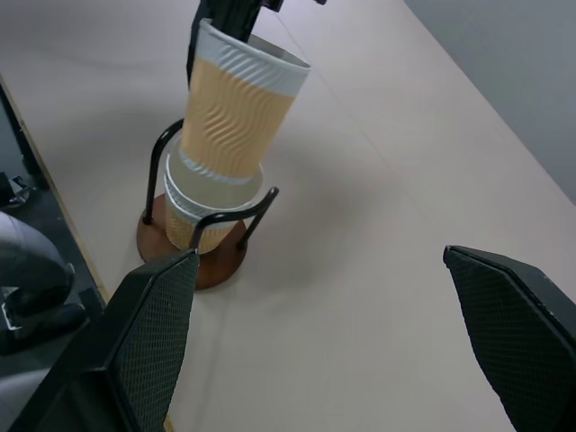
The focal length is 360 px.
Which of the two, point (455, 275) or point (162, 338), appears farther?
point (455, 275)

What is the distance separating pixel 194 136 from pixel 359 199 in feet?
0.978

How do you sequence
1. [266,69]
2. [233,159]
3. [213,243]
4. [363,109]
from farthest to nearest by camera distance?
1. [363,109]
2. [213,243]
3. [233,159]
4. [266,69]

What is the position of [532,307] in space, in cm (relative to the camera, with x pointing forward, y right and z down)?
(6.8, 4.8, 1.8)

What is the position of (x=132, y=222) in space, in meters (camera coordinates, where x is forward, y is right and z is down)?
(0.335, -0.142, 0.006)

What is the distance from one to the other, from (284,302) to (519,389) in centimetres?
29.6

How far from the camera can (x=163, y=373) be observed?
0.075 m

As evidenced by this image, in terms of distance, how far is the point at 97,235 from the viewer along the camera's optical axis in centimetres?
31.9

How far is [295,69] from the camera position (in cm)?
18.6

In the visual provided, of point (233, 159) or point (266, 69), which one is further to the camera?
point (233, 159)

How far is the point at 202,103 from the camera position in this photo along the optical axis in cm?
19.9

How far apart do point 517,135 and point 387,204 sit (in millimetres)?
476

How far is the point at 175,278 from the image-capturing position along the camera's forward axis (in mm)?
87

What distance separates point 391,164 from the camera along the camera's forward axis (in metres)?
0.527

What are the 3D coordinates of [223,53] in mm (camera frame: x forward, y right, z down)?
(175, -29, -81)

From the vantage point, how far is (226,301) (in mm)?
336

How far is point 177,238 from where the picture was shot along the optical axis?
1.017ft

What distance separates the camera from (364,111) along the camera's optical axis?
55.8 cm

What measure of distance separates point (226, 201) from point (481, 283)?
18.5 centimetres

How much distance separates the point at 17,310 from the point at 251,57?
763 millimetres

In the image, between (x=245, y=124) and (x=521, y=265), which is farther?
(x=245, y=124)

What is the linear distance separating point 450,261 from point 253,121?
13.5 centimetres

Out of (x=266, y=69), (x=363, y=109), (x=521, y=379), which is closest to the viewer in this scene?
(x=521, y=379)
